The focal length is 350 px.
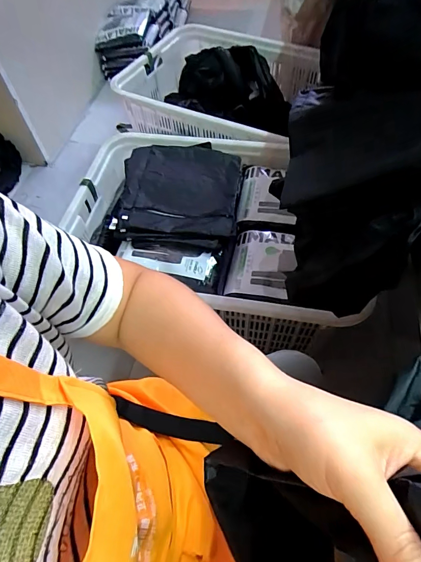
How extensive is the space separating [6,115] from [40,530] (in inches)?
64.89

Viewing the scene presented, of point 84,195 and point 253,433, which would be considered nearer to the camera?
point 253,433

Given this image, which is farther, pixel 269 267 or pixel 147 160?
pixel 147 160

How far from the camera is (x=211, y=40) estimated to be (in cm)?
139.0

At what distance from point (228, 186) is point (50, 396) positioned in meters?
0.828

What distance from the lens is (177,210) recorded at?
94.8cm

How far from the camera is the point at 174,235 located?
904 mm

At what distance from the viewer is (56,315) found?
0.909 feet

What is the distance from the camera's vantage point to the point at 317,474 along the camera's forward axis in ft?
0.535

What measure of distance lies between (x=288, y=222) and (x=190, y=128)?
1.661 feet

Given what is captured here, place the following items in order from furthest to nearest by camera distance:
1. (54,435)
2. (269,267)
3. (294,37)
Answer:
(294,37) → (269,267) → (54,435)

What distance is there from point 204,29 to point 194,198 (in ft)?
2.805

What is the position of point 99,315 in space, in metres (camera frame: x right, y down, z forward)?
(-0.096, 0.030, 0.304)

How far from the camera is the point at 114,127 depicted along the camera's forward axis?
1700 millimetres

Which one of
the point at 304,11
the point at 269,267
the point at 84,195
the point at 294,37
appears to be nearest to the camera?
the point at 269,267

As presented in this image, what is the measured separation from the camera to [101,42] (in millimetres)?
1769

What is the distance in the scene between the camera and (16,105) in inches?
55.51

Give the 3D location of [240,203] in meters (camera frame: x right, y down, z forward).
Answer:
(0.089, -0.229, 1.043)

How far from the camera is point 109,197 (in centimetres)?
110.0

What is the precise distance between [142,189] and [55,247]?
0.789 metres

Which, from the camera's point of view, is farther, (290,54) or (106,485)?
(290,54)

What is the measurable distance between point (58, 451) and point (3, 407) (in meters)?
0.051

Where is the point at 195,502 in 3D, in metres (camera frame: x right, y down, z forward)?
(-0.021, 0.309, 0.495)
